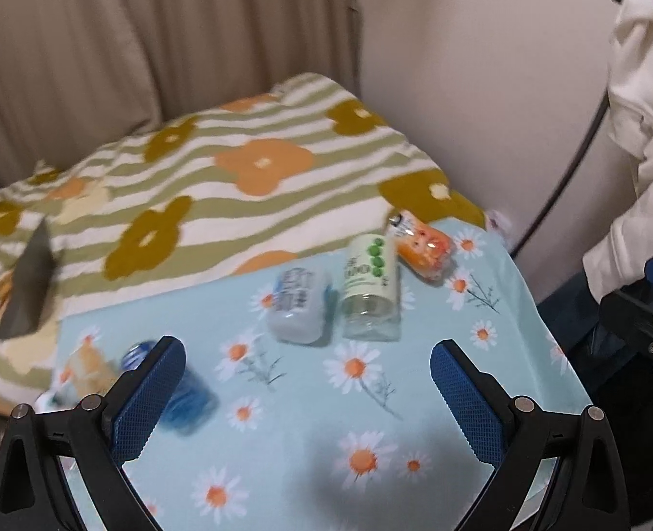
Q: Compare the depth of the spot at pixel (427, 247) and the spot at (457, 457); which is closer to the camera?
A: spot at (457, 457)
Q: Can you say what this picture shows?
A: It shows a black two-fingered gripper over a daisy-patterned cloth with a few small containers and packages on it.
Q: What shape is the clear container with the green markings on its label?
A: Roughly cylindrical
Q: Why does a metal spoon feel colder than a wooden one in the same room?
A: Metal conducts heat away from your hand faster than wood does.
Q: Looking at this photo, what's the depth of the striped flower blanket at pixel (214, 177) in centimetres? Digits only.
A: 76.5
Q: Let me know the depth of the light blue daisy cloth at pixel (291, 443). [centimetres] Digits only.
A: 26.1
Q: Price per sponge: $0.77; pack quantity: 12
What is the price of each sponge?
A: Each sponge costs $0.77.
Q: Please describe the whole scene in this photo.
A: Several small containers and packaged items lie on a light blue cloth printed with daisies, with a striped floral blanket behind it. Two black gripper fingers with blue pads reach in from the bottom of the view. A beige curtain and a plain wall are in the background, and part of someone in a white sleeve is at the right.
Q: The spot at pixel (299, 306) closer than 42 cm to the lens? Write 1 for yes and 0 for no.
A: 1
